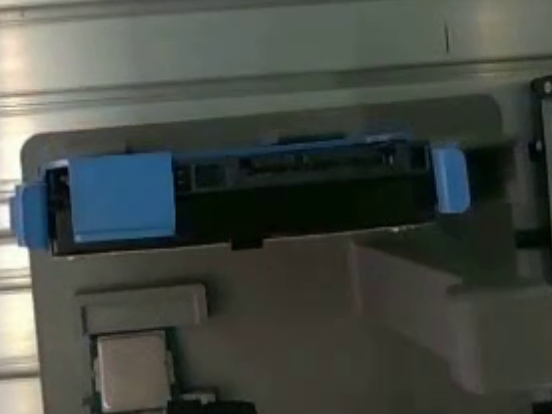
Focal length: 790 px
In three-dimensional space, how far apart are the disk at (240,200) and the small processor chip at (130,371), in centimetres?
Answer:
I'd say 16.3 cm.
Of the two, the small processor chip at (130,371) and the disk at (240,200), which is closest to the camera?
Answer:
The disk is closest.
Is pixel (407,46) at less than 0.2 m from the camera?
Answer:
no
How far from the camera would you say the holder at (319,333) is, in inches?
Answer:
About 14.3 in.
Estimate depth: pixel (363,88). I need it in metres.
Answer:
0.370 m from the camera.
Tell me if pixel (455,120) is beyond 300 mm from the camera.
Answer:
yes
